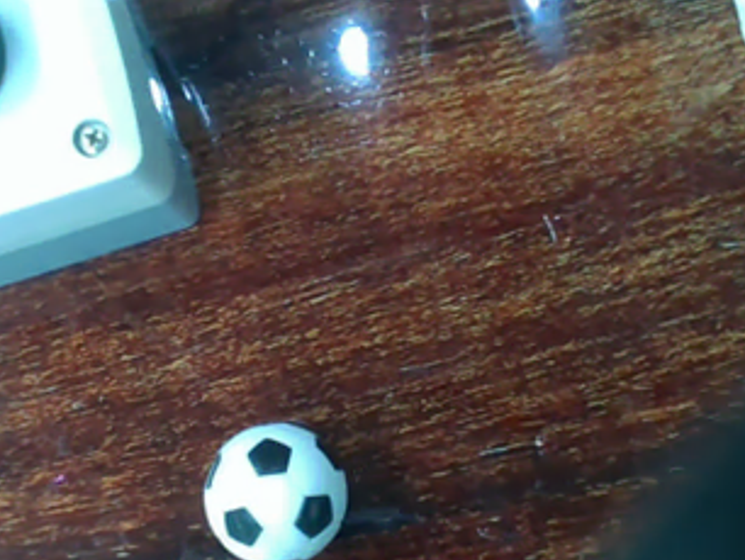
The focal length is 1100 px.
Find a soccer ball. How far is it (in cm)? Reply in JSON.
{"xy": [273, 497], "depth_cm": 26.0}
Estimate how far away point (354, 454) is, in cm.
29.3
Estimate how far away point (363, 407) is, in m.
0.29
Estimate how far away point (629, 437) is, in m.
0.29
